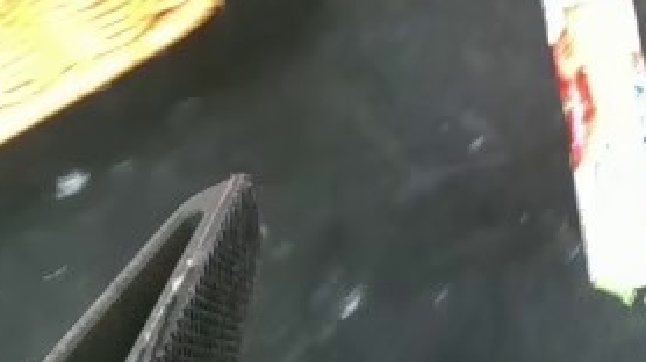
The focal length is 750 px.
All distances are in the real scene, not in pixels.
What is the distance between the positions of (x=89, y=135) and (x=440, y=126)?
11.0 cm

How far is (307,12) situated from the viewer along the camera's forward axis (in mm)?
267

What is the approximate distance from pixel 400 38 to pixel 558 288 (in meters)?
0.102

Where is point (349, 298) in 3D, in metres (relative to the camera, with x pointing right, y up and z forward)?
(0.009, -0.036, 0.231)

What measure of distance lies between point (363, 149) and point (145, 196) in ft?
0.224

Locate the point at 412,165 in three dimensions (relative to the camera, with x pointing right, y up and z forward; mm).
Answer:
(30, 5, 246)

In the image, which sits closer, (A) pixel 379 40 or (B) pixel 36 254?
(B) pixel 36 254

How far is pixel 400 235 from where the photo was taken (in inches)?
9.35

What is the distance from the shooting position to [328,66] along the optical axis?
25.9 centimetres

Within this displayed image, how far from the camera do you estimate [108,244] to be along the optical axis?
9.37 inches

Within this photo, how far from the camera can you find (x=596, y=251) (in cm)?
22.8

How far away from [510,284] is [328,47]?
0.331 feet

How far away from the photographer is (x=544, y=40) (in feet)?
0.862

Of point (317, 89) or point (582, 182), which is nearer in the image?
point (582, 182)

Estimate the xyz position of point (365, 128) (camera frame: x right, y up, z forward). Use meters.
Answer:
(0.015, 0.017, 0.251)

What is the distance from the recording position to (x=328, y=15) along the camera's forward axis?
267 millimetres

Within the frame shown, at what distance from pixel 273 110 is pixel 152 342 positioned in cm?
17.0

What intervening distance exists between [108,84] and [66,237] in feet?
0.169

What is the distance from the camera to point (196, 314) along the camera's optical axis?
0.098m

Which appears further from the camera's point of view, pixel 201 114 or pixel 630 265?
pixel 201 114

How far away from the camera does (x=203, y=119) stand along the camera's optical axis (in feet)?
0.829
